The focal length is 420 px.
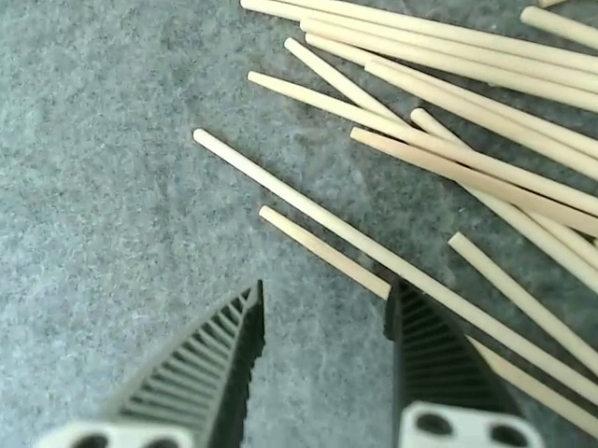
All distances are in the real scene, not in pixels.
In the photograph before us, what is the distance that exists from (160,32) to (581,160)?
0.589 feet

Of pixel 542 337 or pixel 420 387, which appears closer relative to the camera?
pixel 420 387

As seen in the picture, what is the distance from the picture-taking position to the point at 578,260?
14.2cm

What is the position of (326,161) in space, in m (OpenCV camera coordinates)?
(0.012, -0.025, 0.170)

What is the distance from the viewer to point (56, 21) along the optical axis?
8.22 inches

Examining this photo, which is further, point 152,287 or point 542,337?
point 152,287

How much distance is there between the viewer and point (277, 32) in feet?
0.595

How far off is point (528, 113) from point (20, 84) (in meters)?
0.231

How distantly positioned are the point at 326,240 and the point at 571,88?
0.342 ft

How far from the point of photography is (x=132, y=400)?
0.082 m

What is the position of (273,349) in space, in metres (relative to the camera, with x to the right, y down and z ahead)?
(-0.009, 0.049, 0.167)

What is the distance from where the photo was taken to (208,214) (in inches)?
7.06

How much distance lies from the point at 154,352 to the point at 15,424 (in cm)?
7.7

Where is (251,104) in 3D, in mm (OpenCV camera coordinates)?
(-19, -52, 180)

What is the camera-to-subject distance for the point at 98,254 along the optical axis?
7.45 inches

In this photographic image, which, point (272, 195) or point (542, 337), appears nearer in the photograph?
point (542, 337)

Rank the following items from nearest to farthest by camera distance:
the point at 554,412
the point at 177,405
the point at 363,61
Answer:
1. the point at 177,405
2. the point at 554,412
3. the point at 363,61

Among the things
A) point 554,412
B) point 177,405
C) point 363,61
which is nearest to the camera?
point 177,405

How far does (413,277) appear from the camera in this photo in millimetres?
156

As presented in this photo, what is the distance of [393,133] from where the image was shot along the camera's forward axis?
0.162m

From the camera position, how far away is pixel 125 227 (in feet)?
0.614
